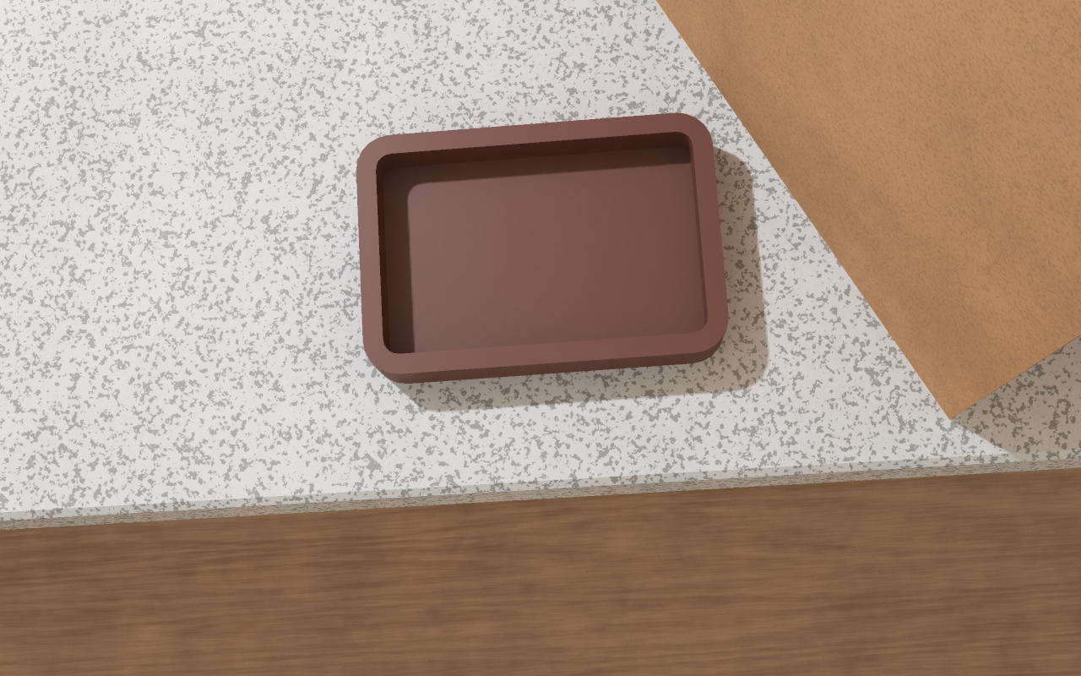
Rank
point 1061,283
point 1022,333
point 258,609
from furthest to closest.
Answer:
point 258,609 → point 1022,333 → point 1061,283

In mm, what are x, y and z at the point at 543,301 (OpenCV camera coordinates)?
(1, -10, 386)

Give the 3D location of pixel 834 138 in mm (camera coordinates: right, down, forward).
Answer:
(67, -46, 334)

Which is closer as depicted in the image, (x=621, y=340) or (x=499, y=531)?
(x=621, y=340)

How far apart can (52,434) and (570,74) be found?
0.17m

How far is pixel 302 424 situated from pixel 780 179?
0.469ft

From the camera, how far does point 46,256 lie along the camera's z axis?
0.40 metres

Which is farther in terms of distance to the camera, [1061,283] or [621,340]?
[621,340]

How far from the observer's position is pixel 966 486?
1124mm

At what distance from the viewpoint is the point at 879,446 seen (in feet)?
1.24

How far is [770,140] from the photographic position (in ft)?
1.25

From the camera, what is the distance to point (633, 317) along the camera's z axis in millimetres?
384

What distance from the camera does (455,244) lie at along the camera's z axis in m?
0.39

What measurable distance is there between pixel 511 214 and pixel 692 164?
5.0 centimetres

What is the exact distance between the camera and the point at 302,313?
39.2 centimetres

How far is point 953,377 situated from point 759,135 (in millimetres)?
83

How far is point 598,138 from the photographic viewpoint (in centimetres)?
38.2

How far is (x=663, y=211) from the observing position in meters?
0.39

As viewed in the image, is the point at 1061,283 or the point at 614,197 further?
the point at 614,197

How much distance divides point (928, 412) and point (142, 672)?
2.903ft

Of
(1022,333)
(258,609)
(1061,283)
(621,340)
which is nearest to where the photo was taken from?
(1061,283)

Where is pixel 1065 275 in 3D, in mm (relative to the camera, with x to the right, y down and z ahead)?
(94, -11, 262)

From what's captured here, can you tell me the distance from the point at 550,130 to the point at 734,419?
8.9 cm
